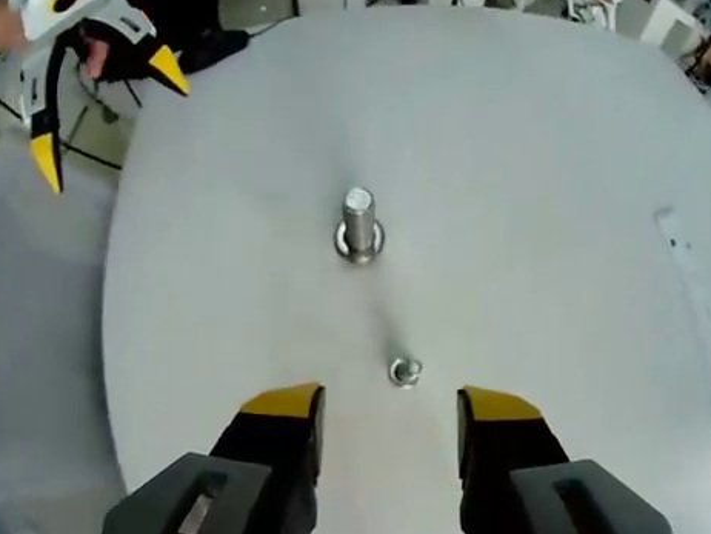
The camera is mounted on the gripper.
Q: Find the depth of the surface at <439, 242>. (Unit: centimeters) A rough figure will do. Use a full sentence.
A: The surface at <439, 242> sits 25 cm from the camera.
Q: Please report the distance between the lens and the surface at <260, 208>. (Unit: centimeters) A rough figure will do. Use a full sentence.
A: Along the camera's viewing axis, the surface at <260, 208> is 26 cm out.
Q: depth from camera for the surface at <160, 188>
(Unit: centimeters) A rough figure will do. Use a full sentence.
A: In this image, the depth of the surface at <160, 188> is roughly 28 cm.
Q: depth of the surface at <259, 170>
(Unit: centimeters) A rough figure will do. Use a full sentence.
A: The surface at <259, 170> lies at roughly 28 cm from the camera.
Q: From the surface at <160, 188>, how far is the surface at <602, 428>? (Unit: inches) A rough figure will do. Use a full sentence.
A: The distance of the surface at <160, 188> from the surface at <602, 428> is about 18 in.
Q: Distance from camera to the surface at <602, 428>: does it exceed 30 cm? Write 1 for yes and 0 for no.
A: 0
